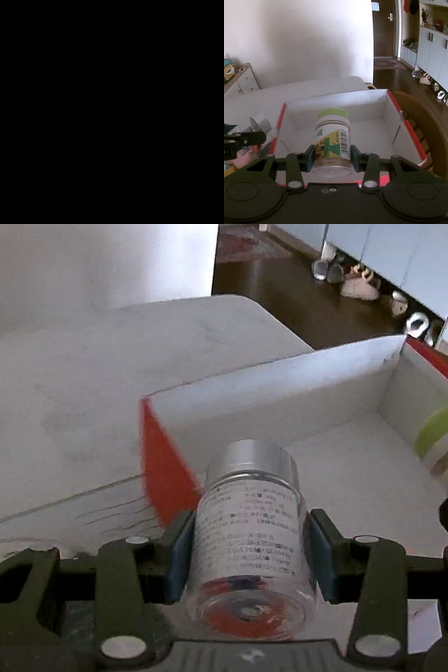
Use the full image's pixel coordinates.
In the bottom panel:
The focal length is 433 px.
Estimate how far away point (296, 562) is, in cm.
11.6
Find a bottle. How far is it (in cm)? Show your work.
Pixel: (250, 528)
Endpoints: (194, 532), (305, 547)
Span in the image = √((305 − 194)² + (547 − 532)²) = 112 px
Physical span ≈ 3.4 cm
Distance from the camera = focal length × physical span / span in the image = 433 × 3.4 / 112 = 13.1 cm
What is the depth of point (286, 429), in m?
0.397
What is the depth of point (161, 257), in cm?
122.7
